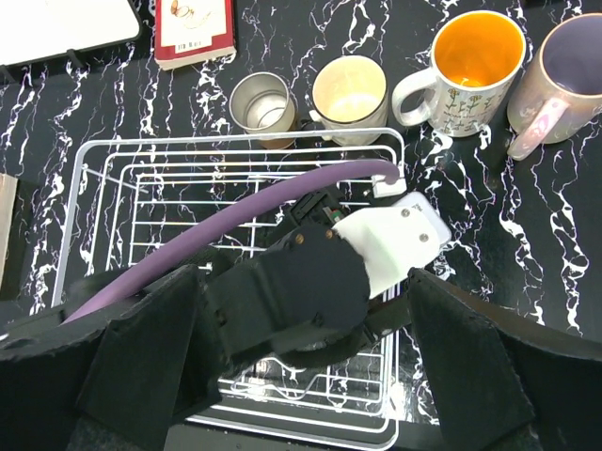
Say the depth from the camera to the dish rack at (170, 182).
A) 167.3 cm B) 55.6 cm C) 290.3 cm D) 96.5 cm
B)
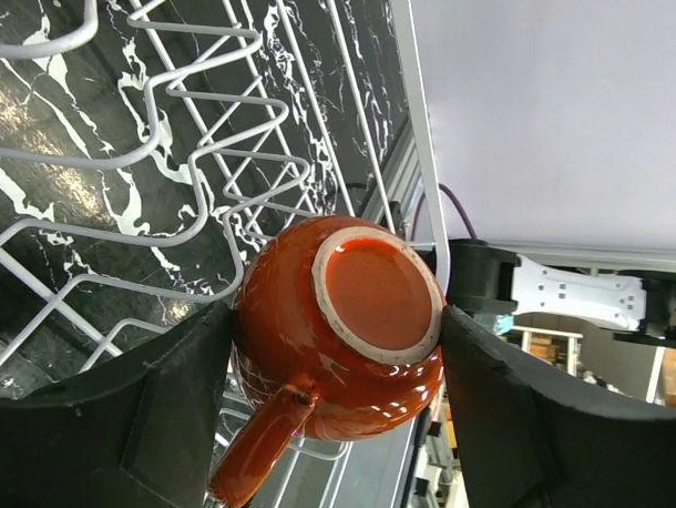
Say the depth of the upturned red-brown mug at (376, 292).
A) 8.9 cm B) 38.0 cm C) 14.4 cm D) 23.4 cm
C)
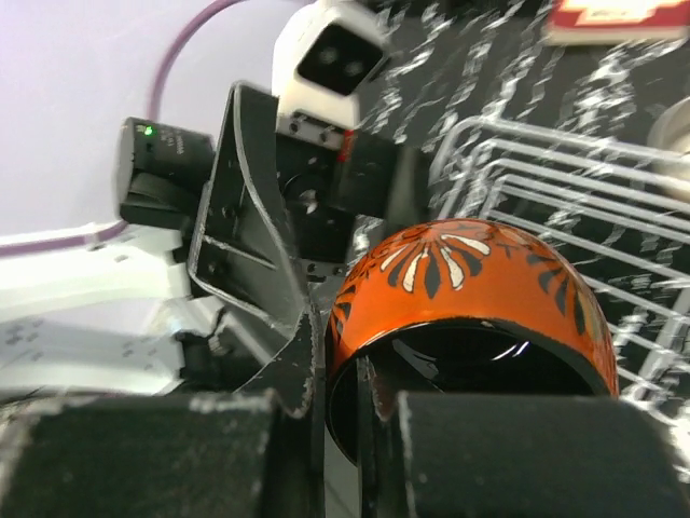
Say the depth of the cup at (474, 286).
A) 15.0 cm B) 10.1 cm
B)
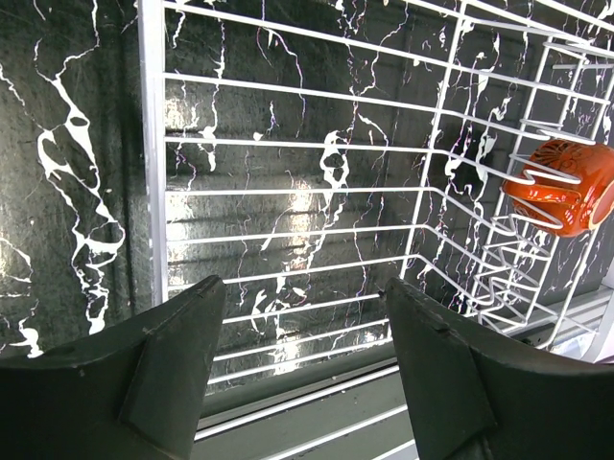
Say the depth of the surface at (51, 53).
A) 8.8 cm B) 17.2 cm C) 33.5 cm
B)
